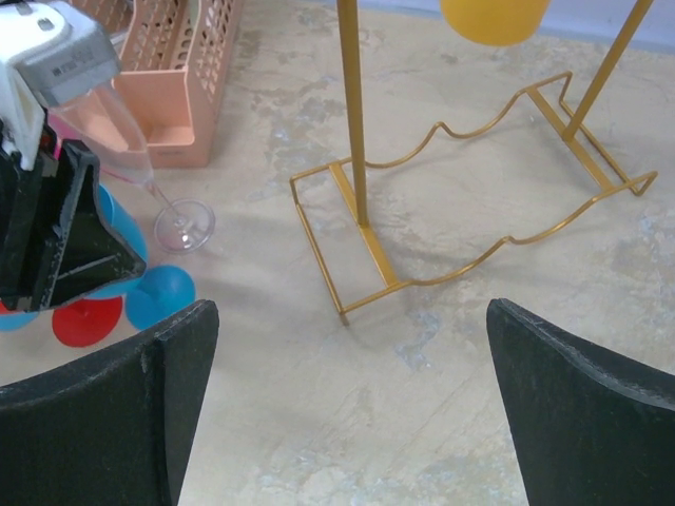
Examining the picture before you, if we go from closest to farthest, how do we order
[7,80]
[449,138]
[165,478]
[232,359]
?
[165,478] < [7,80] < [232,359] < [449,138]

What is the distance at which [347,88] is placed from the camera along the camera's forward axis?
0.907ft

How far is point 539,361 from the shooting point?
0.347 ft

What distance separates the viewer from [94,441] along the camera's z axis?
0.265ft

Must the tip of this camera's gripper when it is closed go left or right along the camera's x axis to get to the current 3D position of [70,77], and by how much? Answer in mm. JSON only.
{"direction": "left", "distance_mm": 127}

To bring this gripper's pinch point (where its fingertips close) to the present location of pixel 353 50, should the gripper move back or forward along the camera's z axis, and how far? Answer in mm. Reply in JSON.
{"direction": "forward", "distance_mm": 102}

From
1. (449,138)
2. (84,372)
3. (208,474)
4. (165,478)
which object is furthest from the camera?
(449,138)

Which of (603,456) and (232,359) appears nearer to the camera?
(603,456)

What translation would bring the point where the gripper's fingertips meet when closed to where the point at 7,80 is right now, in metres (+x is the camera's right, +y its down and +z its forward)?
(-0.147, -0.092, 0.053)

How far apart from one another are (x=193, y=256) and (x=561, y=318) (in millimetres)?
381

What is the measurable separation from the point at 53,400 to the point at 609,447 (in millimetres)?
92

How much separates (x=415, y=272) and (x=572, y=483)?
1.235 ft

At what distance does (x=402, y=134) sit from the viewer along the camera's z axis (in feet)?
1.774

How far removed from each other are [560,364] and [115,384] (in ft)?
0.295

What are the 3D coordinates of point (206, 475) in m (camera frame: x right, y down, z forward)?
(-0.116, 0.197, 0.404)

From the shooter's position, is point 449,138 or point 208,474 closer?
point 208,474

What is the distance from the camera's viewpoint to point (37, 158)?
227 mm

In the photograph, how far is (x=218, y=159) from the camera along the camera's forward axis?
0.555 m

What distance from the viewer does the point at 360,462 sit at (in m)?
0.393

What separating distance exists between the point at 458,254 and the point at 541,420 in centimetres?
37.3

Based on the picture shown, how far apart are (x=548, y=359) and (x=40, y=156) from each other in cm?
24.2

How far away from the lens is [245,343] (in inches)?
17.80

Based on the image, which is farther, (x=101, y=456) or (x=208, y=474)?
(x=208, y=474)

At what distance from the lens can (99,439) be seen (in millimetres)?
83

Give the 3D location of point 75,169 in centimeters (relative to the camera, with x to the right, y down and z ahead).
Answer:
(-13.5, -4.3, 24.1)

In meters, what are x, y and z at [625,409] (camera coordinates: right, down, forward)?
(0.047, 0.025, 0.071)

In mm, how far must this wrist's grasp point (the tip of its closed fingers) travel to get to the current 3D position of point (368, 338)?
299
